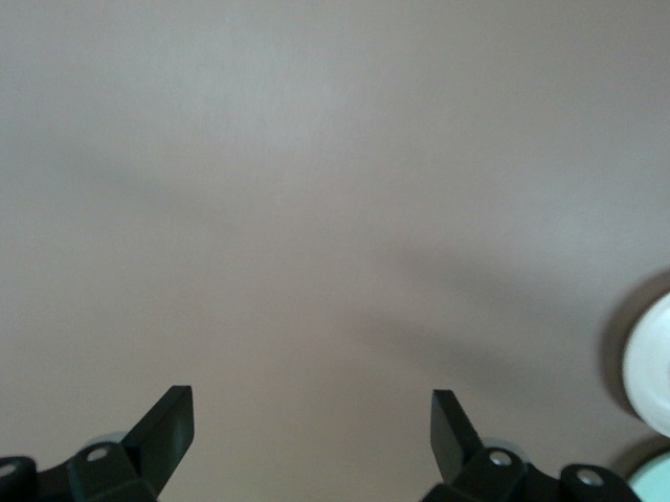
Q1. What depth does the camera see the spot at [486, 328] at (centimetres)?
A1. Looks like 46.4 cm.

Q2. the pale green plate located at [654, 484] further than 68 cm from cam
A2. no

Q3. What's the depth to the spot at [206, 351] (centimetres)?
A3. 49.8 cm, roughly.

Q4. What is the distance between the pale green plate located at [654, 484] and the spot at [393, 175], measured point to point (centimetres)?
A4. Roughly 46.8 cm in a straight line.

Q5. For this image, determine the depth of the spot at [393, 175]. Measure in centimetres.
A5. Approximately 43.9 cm.

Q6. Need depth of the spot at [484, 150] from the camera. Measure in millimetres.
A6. I'd estimate 426 mm.

